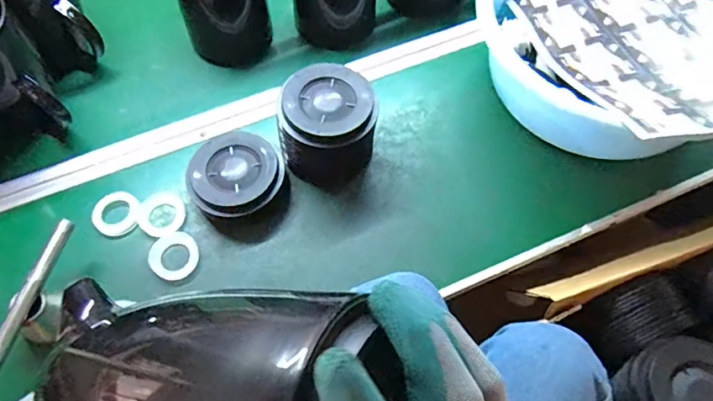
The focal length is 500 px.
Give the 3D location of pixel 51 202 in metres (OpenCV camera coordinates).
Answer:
(-0.409, 0.002, 0.651)

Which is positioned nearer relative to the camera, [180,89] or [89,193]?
[89,193]

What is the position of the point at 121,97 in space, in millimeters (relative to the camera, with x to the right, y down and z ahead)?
(-357, -156, 738)

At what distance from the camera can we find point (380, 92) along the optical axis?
732 mm

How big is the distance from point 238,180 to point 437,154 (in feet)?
0.897

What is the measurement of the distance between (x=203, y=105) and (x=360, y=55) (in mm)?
260

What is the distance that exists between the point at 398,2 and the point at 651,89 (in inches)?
15.69

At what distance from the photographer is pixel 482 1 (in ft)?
2.232

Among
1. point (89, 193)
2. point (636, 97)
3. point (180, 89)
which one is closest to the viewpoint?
point (636, 97)

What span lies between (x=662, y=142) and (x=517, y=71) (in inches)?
7.77

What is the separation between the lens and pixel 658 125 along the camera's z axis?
1.779ft

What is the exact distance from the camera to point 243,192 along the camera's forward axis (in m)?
0.609

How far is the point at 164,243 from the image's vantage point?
2.041ft

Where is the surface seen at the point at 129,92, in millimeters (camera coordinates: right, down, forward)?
(-346, -165, 743)

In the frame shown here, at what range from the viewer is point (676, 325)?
1.844ft

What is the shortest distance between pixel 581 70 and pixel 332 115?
32.6cm

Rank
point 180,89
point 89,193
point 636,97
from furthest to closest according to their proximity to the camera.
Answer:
1. point 180,89
2. point 89,193
3. point 636,97

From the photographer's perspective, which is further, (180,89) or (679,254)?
(180,89)

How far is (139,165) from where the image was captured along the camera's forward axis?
0.676 meters

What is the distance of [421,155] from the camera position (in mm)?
690

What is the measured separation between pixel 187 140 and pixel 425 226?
0.349m

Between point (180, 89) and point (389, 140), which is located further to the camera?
point (180, 89)

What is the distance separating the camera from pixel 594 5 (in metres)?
0.702
